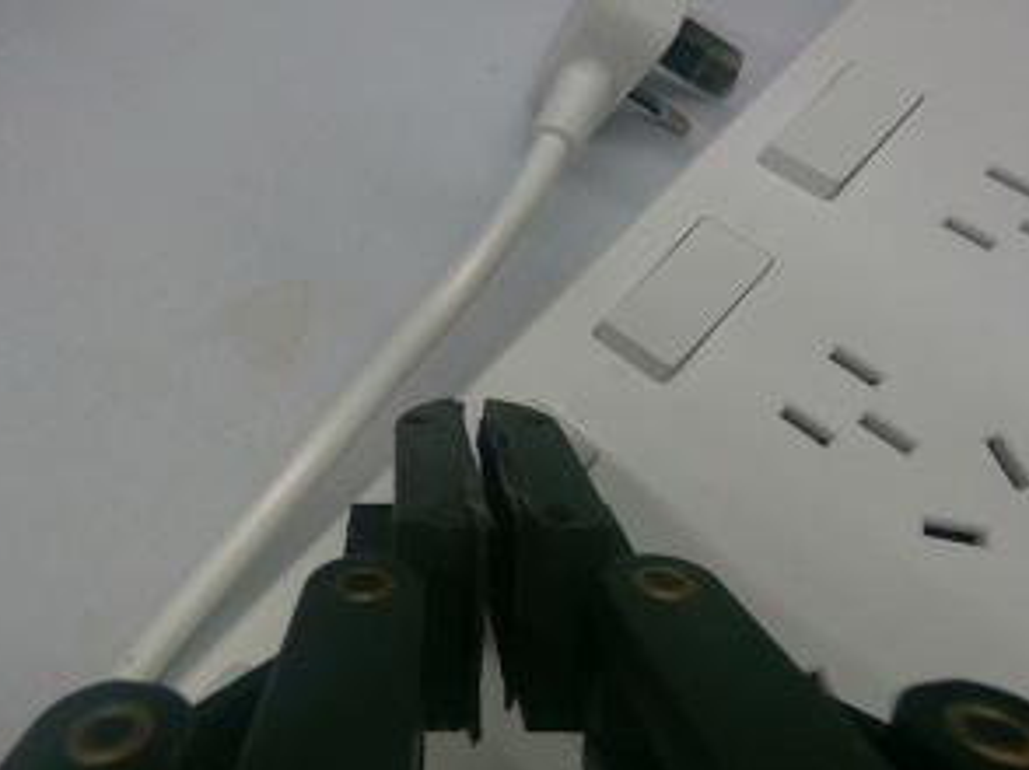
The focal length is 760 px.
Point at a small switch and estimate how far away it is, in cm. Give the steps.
Location: (845, 124)
Opposite edges: (812, 100), (867, 155)
Span in pixels = √((867 − 812)² + (155 − 100)²) = 78 px
True span ≈ 1.4 cm
Depth = focal length × true span ÷ span in pixels = 760 × 1.4 ÷ 78 = 13.6 cm
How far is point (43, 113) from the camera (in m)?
0.191
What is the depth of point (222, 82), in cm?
18.7
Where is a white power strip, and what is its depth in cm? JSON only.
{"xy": [866, 435], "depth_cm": 11.1}
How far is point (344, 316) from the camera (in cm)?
15.8
